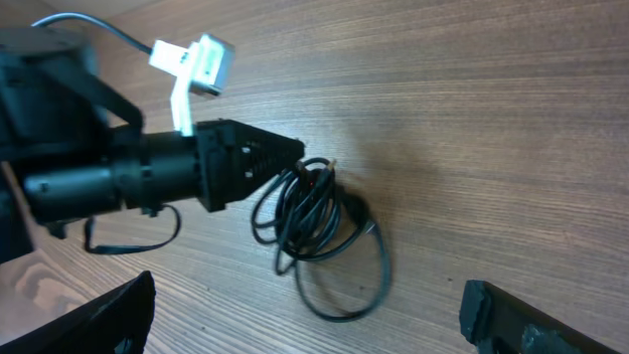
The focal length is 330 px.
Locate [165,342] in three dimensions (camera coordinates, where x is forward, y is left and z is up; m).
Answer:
(0.435, 0.200, -0.223)

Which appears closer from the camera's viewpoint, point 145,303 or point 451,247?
point 145,303

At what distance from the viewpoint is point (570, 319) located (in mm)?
243

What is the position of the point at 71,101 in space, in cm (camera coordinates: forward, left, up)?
(18.8, 14.1, 4.4)

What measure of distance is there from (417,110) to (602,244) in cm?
19.0

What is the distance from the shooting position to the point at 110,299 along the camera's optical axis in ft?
0.25

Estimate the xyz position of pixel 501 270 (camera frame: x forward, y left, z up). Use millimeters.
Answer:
(271, -156, -78)

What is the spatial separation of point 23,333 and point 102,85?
0.69 metres

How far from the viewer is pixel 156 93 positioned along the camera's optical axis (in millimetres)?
599

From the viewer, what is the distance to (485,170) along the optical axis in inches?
11.64

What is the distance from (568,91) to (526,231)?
0.13 meters

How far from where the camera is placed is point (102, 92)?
20.1cm

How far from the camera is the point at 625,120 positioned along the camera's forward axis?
25.6 cm

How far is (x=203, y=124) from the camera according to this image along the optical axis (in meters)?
0.24

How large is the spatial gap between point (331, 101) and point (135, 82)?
1.520 ft

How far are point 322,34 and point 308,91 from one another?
3.21 inches

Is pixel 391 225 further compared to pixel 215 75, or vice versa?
pixel 391 225

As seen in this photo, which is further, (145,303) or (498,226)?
(498,226)

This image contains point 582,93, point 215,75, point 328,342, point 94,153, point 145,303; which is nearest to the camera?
point 145,303

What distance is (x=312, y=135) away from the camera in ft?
1.31

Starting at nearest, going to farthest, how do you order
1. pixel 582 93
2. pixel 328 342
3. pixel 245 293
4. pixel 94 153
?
pixel 94 153, pixel 582 93, pixel 328 342, pixel 245 293

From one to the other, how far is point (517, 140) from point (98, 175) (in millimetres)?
335

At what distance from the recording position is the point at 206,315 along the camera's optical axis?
0.41m
